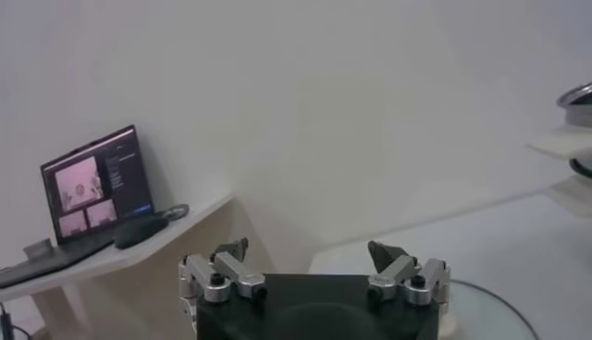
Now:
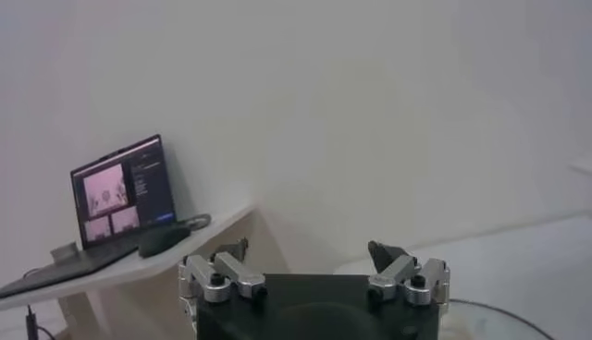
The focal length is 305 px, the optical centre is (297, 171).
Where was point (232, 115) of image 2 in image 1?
[208, 105]
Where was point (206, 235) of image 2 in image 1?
[185, 224]
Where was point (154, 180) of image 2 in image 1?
[129, 172]
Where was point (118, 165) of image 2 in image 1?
[91, 158]
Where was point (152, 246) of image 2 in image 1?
[128, 237]
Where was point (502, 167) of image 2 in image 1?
[470, 151]
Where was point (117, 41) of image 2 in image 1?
[84, 28]
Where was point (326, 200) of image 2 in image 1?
[303, 187]
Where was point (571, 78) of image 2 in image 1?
[531, 65]
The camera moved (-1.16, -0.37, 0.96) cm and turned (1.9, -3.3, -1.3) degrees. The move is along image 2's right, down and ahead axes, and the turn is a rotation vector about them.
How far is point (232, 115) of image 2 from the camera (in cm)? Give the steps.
Same point in image 1: (208, 105)
Lens distortion: small
Without the rotation = (208, 105) rotated by (-1.9, 3.3, 1.3) degrees = (229, 115)
Disparity in x = 229 - 232 = -3 px, too small to triangulate
Depth ≈ 78.2 cm
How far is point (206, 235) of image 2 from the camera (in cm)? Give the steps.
Same point in image 1: (185, 224)
Lens distortion: small
Without the rotation = (185, 224) rotated by (-1.9, 3.3, 1.3) degrees = (203, 231)
Disparity in y = 231 - 235 = -4 px, too small to triangulate
Depth ≈ 59.5 cm
